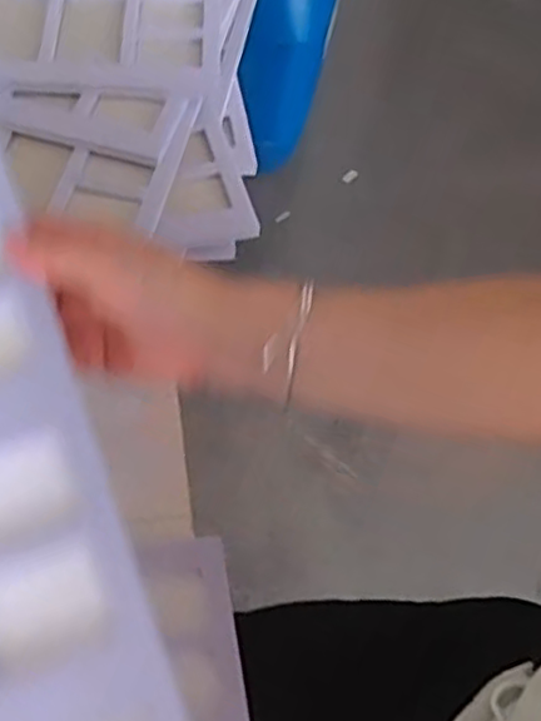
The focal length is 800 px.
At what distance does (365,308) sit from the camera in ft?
1.340

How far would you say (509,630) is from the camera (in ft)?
1.916

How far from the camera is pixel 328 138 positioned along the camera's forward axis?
1703mm

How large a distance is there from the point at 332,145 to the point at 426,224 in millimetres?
263

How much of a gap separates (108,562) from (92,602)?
18 millimetres

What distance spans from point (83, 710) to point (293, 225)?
57.50 inches

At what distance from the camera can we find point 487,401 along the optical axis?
1.345 ft

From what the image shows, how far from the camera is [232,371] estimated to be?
39.5cm

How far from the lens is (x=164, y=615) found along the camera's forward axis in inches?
19.06

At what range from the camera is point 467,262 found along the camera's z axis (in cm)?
177.5

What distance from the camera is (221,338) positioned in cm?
38.8

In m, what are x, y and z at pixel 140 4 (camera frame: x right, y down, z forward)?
(-0.111, -0.297, 0.669)

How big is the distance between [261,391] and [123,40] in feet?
1.340

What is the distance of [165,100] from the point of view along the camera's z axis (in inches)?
24.76

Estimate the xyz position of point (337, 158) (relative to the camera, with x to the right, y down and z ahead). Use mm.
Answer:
(131, -422, 1733)

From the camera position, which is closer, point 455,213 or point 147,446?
point 147,446

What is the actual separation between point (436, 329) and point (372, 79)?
4.874 feet

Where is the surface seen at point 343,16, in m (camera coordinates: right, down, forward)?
(0.144, -0.726, 1.761)

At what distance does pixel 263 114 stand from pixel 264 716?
111.1 cm
